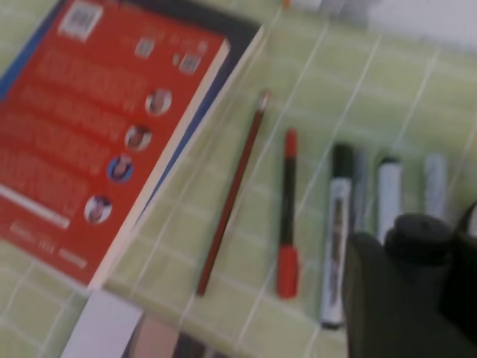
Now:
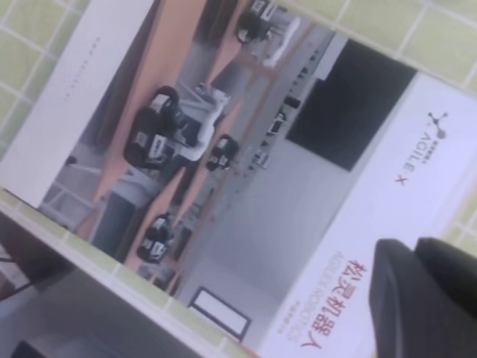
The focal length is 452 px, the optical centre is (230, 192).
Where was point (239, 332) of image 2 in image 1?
out of view
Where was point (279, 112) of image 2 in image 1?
out of view
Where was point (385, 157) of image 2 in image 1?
out of view
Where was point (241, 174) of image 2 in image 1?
out of view
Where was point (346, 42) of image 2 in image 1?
out of view
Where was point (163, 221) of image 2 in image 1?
out of view
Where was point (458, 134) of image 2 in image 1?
out of view
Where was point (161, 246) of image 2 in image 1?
out of view
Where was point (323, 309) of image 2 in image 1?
out of view
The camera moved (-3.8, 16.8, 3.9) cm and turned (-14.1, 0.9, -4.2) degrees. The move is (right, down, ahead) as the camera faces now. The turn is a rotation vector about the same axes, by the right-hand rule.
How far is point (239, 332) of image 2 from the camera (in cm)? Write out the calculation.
Same point in image 1: out of view, so can't triangulate
Estimated depth ≈ 30.9 cm
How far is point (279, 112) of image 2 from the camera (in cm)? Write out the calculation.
Same point in image 1: out of view, so can't triangulate
Estimated depth ≈ 30.7 cm
